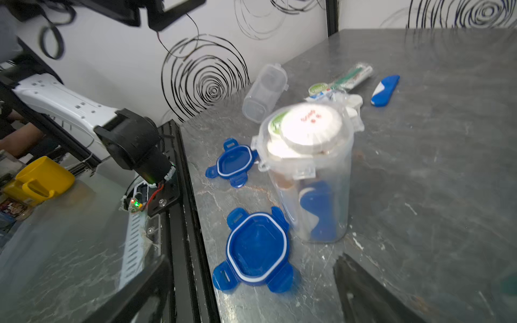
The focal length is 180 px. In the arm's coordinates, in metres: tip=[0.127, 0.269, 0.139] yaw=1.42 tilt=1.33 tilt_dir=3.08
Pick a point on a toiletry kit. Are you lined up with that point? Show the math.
Toiletry kit: pixel (308, 125)
Spot straight below the gripper: (299, 319)
Gap right in the picture: about 0.048 m
Gap up in the picture: about 0.077 m
Picture right, in the arm's axes = (cos(yaw), sin(yaw)) = (cos(1.42), sin(1.42)) = (0.150, 0.989)
Picture up, in the arm's axes = (-sin(yaw), cos(yaw)) = (-0.989, 0.150)
Move = gap right * picture right + gap up * picture up = 0.048 * (0.150, 0.989) + 0.077 * (-0.989, 0.150) = (-0.069, 0.059) m
New position = tip + move = (0.127, 0.269) + (-0.069, 0.059) = (0.058, 0.328) m
Length of the move = sqrt((-0.069)^2 + 0.059^2) = 0.091 m
Lined up (within 0.02 m)? 0.091 >= 0.02, so no
